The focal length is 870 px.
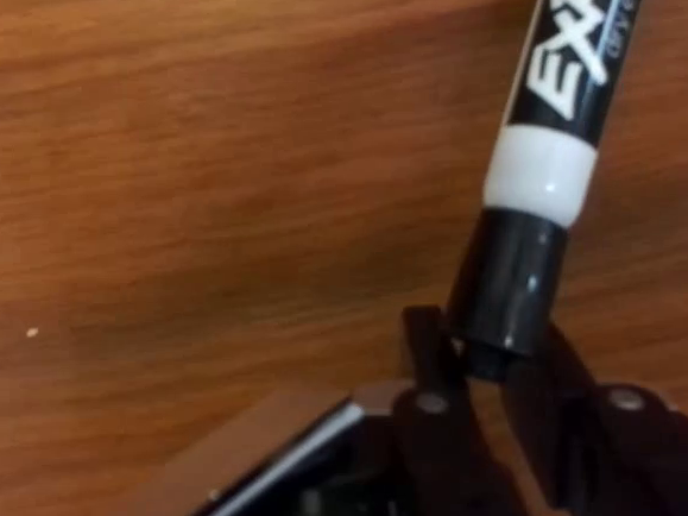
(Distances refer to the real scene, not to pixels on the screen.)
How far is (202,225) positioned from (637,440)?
0.113m

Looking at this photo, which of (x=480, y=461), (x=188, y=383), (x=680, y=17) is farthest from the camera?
(x=188, y=383)

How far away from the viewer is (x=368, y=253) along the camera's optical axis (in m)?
0.198

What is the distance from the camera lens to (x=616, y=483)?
0.112 metres

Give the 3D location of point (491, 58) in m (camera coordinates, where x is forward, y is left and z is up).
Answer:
(0.186, -0.031, 0.042)

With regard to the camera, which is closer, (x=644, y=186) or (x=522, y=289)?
(x=522, y=289)

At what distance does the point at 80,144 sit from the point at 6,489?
0.092 metres

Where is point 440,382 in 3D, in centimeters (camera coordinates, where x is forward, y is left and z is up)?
(13.4, -1.5, -1.9)

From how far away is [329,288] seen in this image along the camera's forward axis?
200mm

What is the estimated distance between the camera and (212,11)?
0.188 m

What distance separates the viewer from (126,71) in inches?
7.53

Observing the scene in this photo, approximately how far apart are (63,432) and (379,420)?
12.2 centimetres

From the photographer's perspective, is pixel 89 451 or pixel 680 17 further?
pixel 89 451

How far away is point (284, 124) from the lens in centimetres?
19.2

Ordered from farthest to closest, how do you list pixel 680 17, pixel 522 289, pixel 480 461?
pixel 680 17 → pixel 522 289 → pixel 480 461

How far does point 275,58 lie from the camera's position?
0.619 ft

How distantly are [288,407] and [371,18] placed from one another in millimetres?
96

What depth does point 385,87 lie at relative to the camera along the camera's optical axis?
18.9 cm

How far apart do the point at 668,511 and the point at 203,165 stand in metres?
0.129

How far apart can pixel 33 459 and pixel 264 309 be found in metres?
0.072

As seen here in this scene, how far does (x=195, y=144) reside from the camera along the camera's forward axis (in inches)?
7.64

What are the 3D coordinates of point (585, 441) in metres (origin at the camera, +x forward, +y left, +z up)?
(0.126, -0.035, -0.027)

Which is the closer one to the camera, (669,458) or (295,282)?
(669,458)
